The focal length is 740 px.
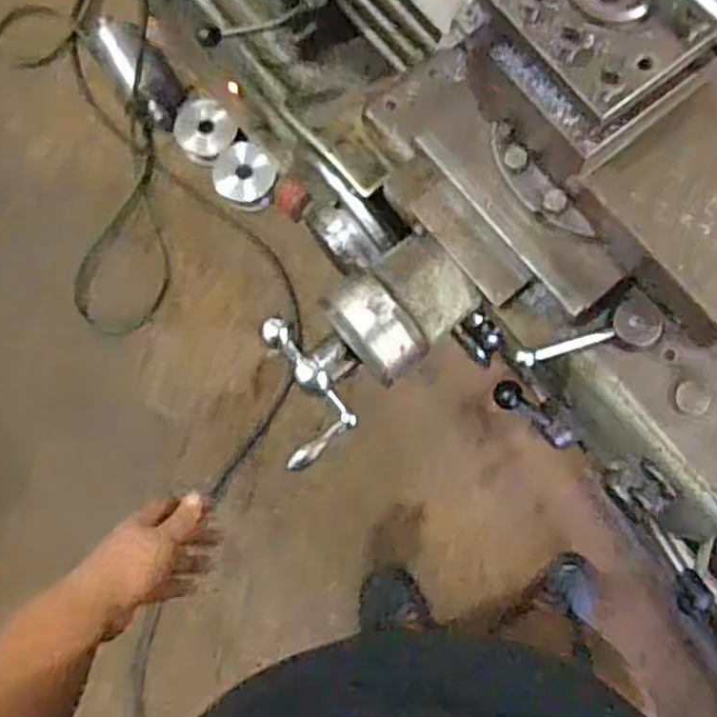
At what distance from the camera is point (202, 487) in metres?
1.441

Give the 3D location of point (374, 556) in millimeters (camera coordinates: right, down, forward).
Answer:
(39, 358, 1396)

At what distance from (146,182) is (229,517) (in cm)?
68.9

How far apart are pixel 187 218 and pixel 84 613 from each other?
1.088 meters

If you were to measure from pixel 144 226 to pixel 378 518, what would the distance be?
749 mm

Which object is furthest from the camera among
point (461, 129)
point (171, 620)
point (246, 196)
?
point (246, 196)

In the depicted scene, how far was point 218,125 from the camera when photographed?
1.479 meters

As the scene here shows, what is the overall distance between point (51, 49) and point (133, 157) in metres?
0.314

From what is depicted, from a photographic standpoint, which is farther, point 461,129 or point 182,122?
point 182,122

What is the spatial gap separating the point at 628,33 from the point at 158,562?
0.531 metres

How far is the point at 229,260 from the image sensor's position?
1.503 m

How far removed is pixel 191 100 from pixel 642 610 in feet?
4.284

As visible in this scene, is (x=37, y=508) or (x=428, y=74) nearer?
(x=428, y=74)

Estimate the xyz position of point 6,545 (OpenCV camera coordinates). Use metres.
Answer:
(-0.628, 0.331, 1.487)

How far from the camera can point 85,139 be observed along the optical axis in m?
1.566

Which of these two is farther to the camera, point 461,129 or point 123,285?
point 123,285

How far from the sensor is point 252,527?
4.647ft

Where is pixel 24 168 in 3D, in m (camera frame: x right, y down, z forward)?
(-0.671, -0.398, 1.593)

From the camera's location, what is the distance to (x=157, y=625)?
1374 millimetres

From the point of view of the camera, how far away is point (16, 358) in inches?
61.74

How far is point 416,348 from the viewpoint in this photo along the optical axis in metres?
0.646

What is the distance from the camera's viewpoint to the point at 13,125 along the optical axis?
159.6 centimetres

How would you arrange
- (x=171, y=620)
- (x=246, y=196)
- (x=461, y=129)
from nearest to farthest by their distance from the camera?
(x=461, y=129) < (x=171, y=620) < (x=246, y=196)
